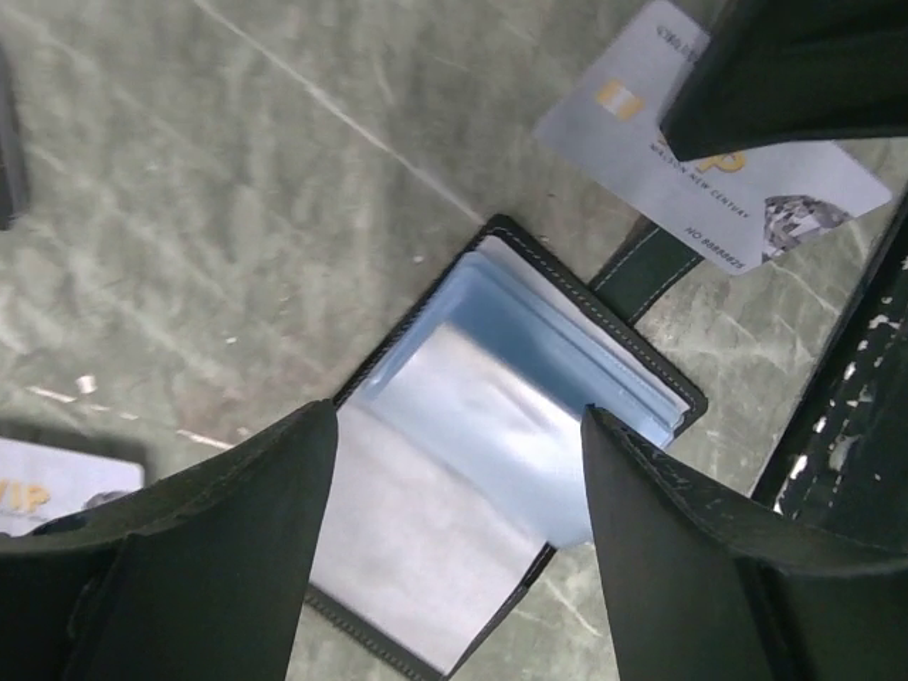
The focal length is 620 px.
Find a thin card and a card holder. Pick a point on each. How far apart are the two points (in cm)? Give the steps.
Thin card: pixel (0, 485), depth ≈ 23.3 cm
Card holder: pixel (436, 549), depth ≈ 22.9 cm
Gap in the image plane ≈ 17.0 cm
Depth gap = 23.3 - 22.9 = 0.4 cm
Straight-line distance = √(gap in the image plane² + depth gap²) = √(17.0² + 0.4²) = 17.0 cm
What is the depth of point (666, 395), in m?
0.217
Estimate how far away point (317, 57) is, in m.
0.193
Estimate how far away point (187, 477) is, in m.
0.094
